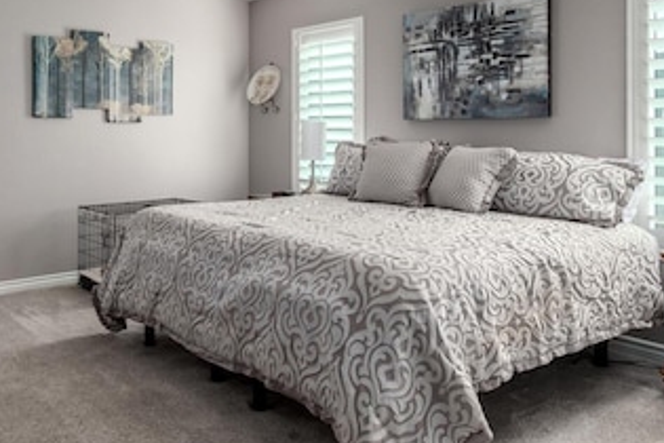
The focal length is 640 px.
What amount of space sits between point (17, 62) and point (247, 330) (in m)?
2.97

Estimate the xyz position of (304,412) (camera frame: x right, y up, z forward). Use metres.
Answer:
(-0.14, -0.78, 2.84)

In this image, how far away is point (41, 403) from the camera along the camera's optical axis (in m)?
2.71

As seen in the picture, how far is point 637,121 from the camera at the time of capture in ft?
12.2

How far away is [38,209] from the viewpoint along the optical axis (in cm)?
451

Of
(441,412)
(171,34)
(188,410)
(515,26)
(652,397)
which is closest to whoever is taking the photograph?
(441,412)

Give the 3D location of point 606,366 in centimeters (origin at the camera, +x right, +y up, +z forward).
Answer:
(133, -69, 368)

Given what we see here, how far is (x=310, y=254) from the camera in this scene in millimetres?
2480

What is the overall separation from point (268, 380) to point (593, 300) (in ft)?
4.68

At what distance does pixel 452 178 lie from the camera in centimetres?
374

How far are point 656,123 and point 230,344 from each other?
2523mm

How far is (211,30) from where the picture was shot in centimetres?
551

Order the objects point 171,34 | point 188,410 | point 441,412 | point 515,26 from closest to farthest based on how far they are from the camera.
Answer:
point 441,412, point 188,410, point 515,26, point 171,34

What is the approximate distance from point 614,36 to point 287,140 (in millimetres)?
2696

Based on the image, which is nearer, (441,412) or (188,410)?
(441,412)

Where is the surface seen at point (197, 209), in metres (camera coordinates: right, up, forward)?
(-0.72, 0.06, 3.37)

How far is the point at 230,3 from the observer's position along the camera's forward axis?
18.6 feet

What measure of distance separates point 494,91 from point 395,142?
68cm

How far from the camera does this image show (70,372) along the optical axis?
307 centimetres

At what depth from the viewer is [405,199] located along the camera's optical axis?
3.88 m

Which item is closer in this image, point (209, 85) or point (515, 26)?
point (515, 26)

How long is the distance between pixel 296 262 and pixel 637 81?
2.29 meters
